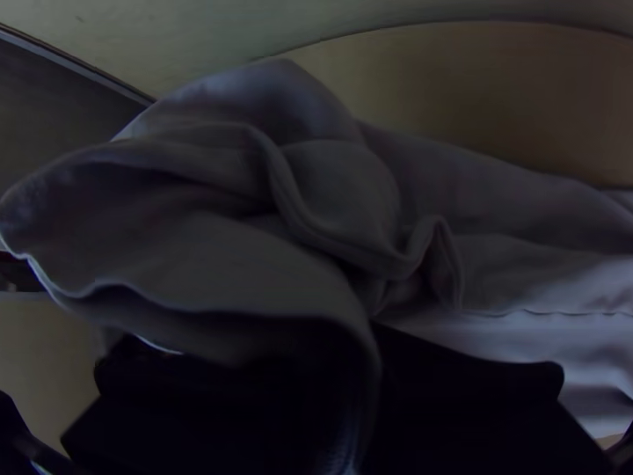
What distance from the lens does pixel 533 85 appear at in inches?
6.63

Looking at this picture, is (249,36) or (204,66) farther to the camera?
(204,66)

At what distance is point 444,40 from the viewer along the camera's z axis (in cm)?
20.2

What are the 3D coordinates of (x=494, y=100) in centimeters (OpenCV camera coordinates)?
(13.1, -10.3, 18.2)

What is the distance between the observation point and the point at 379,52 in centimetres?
22.6

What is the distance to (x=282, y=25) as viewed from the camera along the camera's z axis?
24.5cm

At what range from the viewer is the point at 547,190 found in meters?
0.138

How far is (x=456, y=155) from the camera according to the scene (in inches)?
5.64

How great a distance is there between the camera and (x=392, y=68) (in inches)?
8.65

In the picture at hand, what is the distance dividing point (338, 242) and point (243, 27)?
273 mm

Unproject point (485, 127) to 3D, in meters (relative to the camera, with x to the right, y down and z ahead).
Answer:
(0.120, -0.080, 0.183)

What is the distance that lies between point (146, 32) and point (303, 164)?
28.6 centimetres

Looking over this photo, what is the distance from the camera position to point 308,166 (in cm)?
9.7

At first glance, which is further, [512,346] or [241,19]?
[241,19]

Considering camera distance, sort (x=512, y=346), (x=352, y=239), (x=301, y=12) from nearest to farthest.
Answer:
1. (x=352, y=239)
2. (x=512, y=346)
3. (x=301, y=12)

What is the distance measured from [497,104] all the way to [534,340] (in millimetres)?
166

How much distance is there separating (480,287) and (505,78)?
17.0 cm

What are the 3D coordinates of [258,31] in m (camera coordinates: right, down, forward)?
(-0.061, -0.208, 0.251)

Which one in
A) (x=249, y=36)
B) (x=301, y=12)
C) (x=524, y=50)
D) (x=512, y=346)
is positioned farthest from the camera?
(x=249, y=36)

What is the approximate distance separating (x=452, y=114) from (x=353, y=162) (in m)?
0.147

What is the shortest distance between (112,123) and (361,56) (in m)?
0.322

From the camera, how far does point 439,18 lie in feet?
0.706
